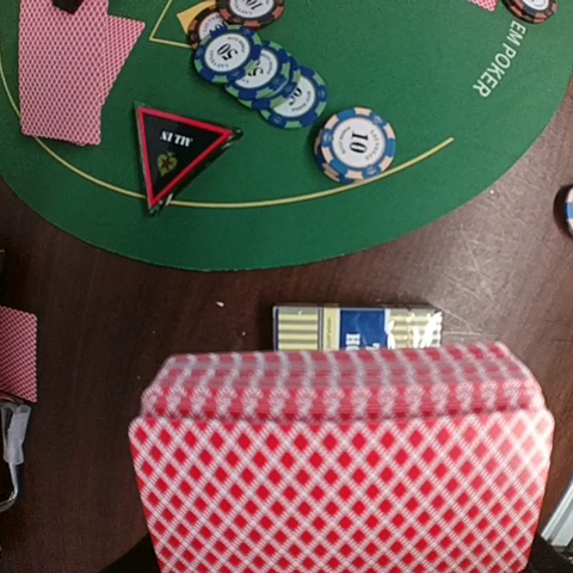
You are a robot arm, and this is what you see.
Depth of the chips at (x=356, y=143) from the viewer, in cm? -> Depth: 20 cm.
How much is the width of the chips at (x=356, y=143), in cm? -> roughly 4 cm
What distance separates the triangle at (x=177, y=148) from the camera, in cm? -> Somewhere near 20 cm.
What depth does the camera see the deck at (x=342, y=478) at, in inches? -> It's roughly 2 in from the lens.
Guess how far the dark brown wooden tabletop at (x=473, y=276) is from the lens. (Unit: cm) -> That's 23 cm.
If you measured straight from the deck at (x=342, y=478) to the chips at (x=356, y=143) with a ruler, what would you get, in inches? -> Around 7 in.
